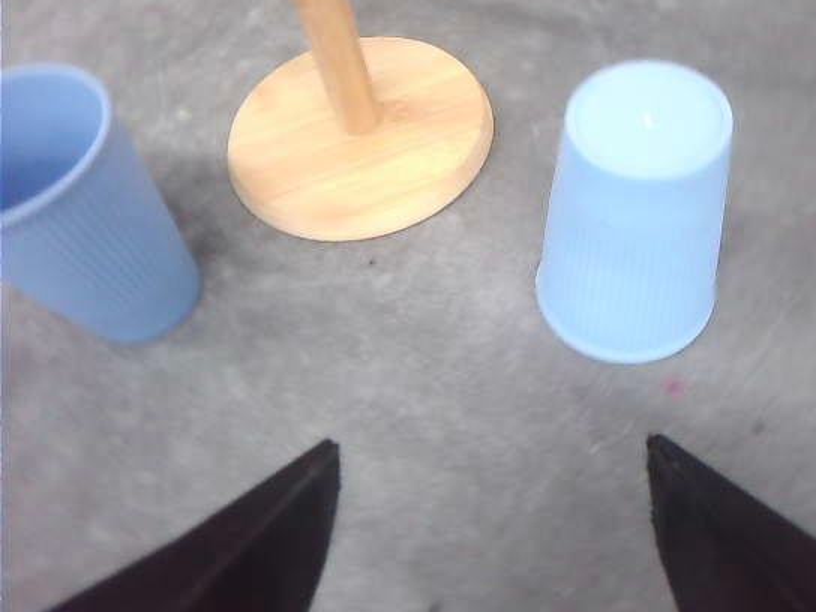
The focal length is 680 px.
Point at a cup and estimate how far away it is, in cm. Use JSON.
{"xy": [635, 216], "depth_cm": 23.6}
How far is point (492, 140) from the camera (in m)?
0.382
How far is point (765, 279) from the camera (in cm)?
32.1
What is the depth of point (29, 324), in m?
0.342
